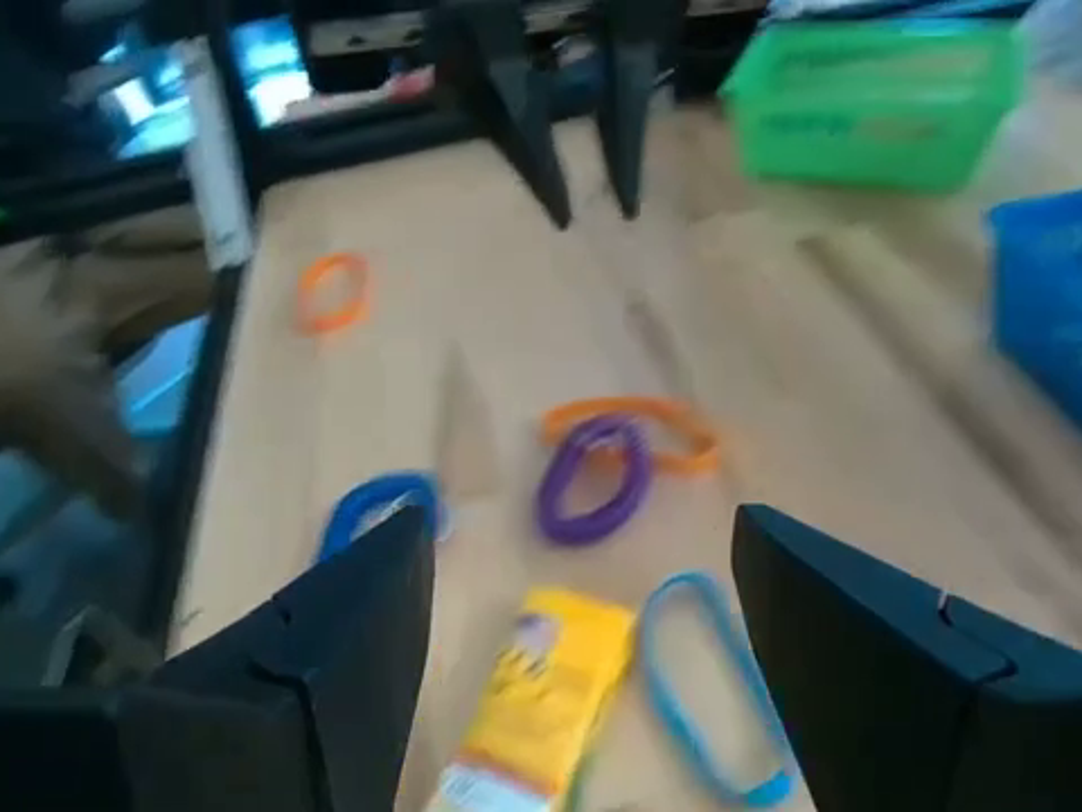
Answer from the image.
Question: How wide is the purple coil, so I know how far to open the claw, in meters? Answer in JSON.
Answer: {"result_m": 0.039}

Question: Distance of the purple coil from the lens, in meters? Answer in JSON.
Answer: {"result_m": 0.275}

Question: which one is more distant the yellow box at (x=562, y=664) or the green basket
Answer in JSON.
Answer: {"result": "green basket"}

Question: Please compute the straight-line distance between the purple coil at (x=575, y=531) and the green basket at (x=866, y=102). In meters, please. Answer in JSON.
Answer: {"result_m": 0.297}

